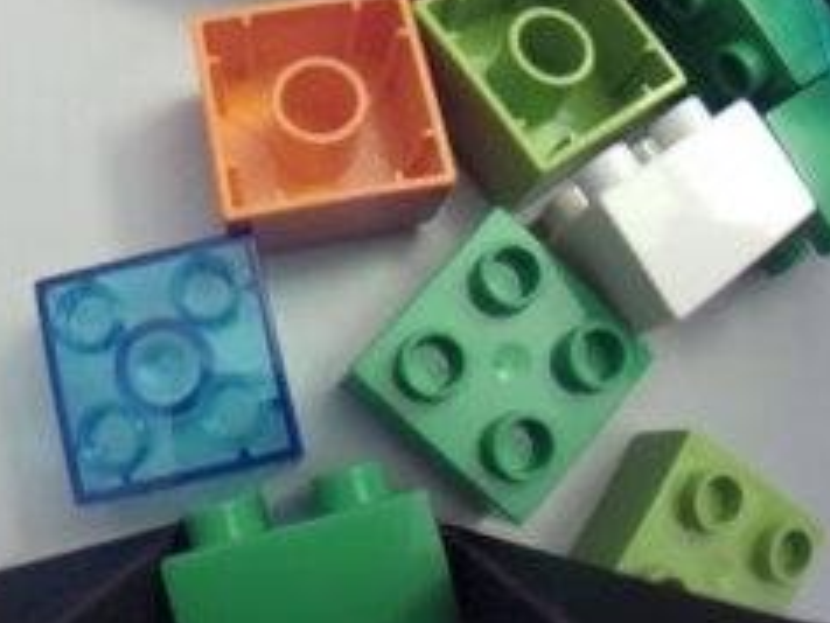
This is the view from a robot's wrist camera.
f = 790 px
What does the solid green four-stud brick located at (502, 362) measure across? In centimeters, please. Roughly 3.1 cm.
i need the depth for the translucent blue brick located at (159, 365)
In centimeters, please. Roughly 10.3 cm.
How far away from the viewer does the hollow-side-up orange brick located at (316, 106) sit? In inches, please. About 4.4 in.
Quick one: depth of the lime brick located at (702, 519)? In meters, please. Somewhere near 0.099 m.
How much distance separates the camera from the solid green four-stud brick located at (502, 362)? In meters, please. The camera is 0.104 m from the solid green four-stud brick located at (502, 362).
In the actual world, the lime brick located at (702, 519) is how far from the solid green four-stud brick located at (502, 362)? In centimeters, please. About 3.7 cm apart.
